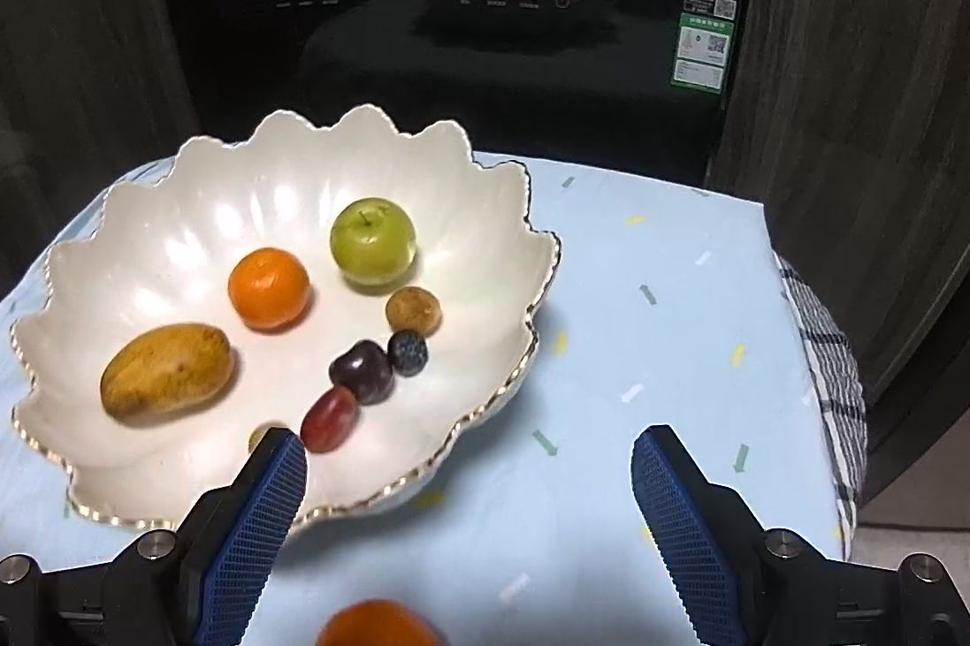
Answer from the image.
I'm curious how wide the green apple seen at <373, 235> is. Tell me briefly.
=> Maybe 46 millimeters.
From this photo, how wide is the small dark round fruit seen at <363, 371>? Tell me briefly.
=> I'd put it at 28 millimeters.
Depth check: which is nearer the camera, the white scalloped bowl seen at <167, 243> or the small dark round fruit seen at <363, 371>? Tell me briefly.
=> Looks like the small dark round fruit.
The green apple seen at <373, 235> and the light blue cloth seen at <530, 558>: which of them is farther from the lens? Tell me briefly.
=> The farther one is the green apple.
